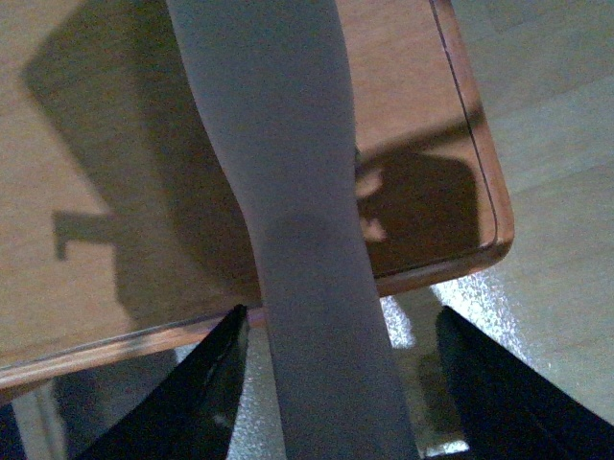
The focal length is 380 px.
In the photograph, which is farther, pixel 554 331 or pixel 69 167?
pixel 554 331

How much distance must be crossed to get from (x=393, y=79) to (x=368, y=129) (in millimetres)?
20

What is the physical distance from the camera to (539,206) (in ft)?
1.937

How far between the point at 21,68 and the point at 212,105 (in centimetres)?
12.6

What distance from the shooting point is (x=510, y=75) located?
60.9 cm

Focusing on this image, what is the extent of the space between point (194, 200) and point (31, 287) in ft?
0.275

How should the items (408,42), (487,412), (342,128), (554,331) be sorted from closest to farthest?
(487,412), (342,128), (408,42), (554,331)

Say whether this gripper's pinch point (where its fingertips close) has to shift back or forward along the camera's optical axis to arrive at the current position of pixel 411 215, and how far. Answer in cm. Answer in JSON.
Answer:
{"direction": "forward", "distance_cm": 3.5}

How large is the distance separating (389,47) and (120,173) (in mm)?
116

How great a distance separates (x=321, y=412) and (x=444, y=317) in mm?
40

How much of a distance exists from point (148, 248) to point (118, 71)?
7.5cm

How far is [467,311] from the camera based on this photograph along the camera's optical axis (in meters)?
0.603

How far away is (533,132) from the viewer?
0.598 metres

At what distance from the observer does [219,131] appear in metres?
0.101

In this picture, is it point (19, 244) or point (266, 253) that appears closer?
point (266, 253)

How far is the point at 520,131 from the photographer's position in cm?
60.1

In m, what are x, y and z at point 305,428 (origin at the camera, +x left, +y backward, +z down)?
(0.000, -0.082, 0.042)

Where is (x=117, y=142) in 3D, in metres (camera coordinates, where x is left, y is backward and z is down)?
(0.078, -0.157, -0.038)

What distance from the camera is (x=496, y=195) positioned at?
13.0cm

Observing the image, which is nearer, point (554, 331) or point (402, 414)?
point (402, 414)

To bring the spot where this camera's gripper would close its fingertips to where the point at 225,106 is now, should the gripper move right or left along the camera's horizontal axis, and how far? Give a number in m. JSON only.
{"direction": "left", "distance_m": 0.029}

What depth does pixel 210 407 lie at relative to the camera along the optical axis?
0.076 metres

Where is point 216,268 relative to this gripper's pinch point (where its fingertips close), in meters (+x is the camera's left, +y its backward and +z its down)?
(0.043, -0.047, -0.009)

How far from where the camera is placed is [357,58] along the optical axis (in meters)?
0.139

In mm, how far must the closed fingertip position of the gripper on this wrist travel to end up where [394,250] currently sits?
45

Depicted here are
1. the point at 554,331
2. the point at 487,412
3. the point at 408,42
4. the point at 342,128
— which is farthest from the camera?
the point at 554,331

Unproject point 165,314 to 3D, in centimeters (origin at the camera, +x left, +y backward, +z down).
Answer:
(5.6, -15.1, 3.2)
